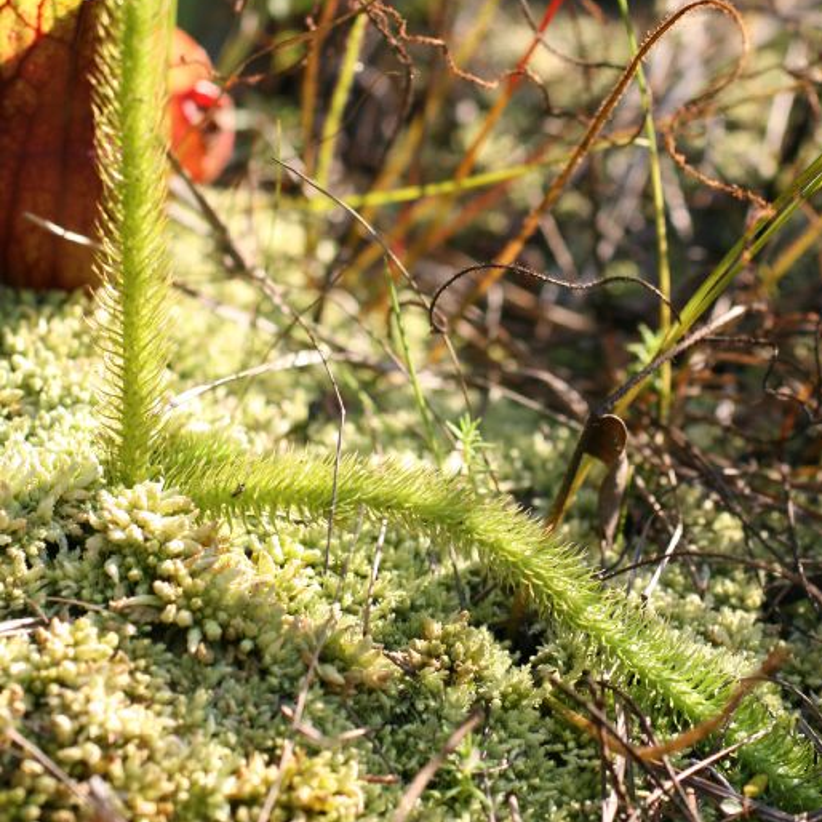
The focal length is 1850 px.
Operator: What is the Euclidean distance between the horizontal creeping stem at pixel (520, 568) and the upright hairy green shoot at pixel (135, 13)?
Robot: 0.114m.
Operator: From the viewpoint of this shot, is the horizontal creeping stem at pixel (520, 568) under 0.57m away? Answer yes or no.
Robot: Yes.
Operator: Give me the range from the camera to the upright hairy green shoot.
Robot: 0.282m.
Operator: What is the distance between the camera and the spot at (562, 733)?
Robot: 0.324m.
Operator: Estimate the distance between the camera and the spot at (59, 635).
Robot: 0.299m.
